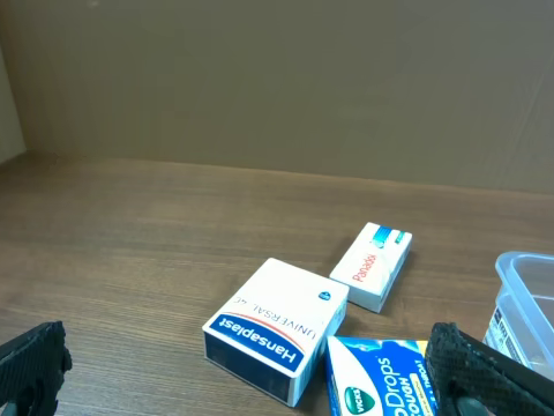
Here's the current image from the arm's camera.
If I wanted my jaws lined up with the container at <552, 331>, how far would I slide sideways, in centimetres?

right 15.8 centimetres

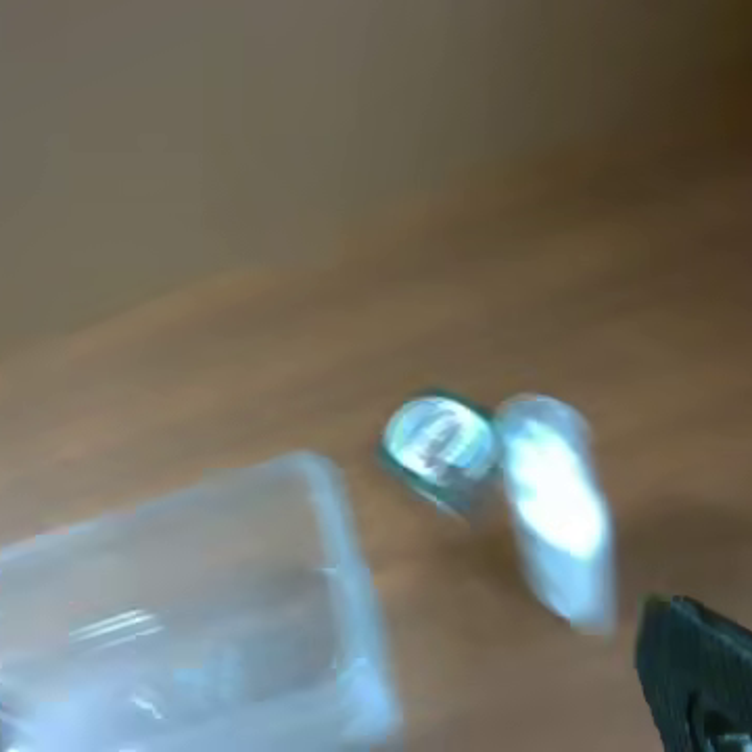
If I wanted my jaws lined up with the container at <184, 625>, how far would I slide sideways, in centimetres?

left 9.4 centimetres

